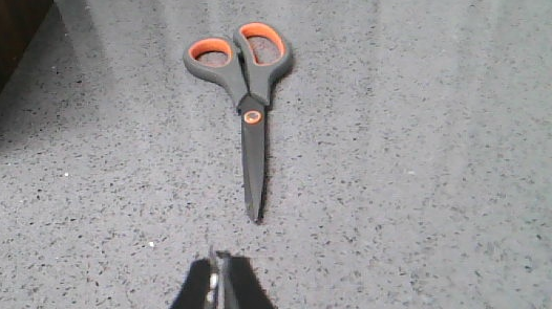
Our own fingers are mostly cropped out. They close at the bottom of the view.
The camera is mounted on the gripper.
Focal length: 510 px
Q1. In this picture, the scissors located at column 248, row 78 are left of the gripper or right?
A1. Right.

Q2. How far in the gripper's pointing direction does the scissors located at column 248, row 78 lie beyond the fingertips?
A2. 10.0 inches.

